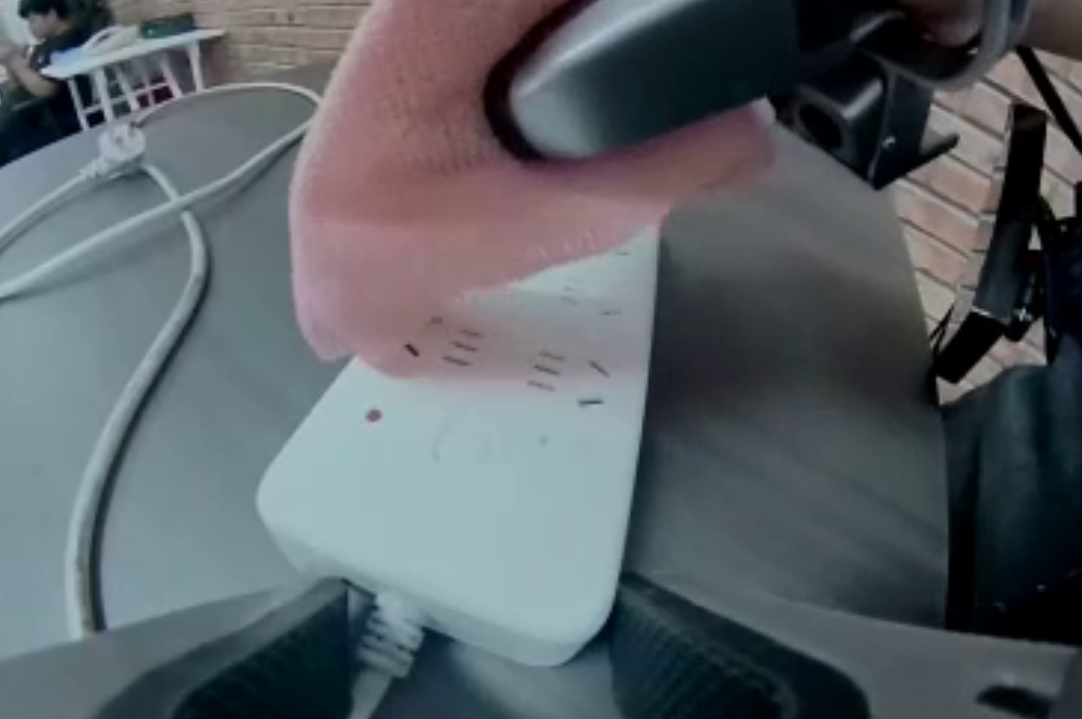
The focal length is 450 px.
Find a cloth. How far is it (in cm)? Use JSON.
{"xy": [420, 126], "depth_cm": 9.4}
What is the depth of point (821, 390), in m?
0.166
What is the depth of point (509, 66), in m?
0.094
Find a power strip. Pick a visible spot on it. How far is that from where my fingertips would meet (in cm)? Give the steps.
Where the fingertips would meet: at (512, 569), depth ≈ 11.0 cm
Power strip: at (497, 453), depth ≈ 10.8 cm
Ahead = object depth − fingertip depth = 10.8 − 11.0 = -0.2 cm
Right of the fingertips ≈ -0.4 cm
Down from the fingertips ≈ -3.1 cm
Straight-line distance = √(ahead² + right² + down²) = √((-0.2)² + (-0.4)² + (-3.1)²) = 3.1 cm
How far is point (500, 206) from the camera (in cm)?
10.8
